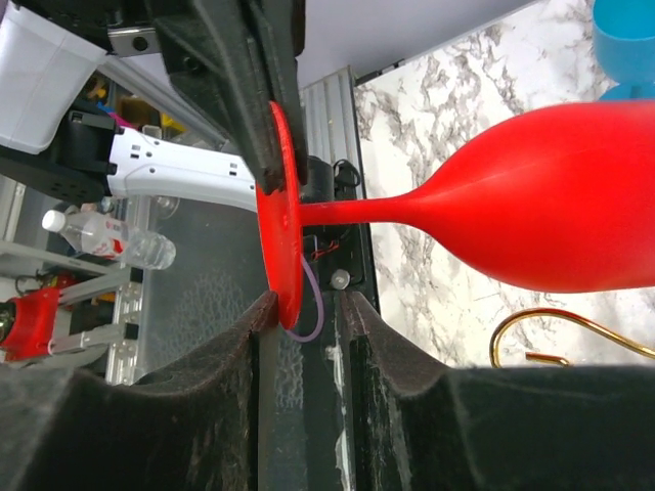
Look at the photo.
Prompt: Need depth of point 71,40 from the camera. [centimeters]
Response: It's 25.1 cm away.

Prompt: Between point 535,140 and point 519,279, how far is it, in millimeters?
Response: They're about 53 mm apart.

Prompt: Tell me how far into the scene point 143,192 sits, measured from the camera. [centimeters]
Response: Close to 45.1 cm.

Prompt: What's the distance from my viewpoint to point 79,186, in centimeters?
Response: Roughly 41.1 cm.

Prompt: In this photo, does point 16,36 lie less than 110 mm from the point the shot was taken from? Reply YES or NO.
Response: NO.

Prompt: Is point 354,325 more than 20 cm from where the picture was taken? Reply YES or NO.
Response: NO.

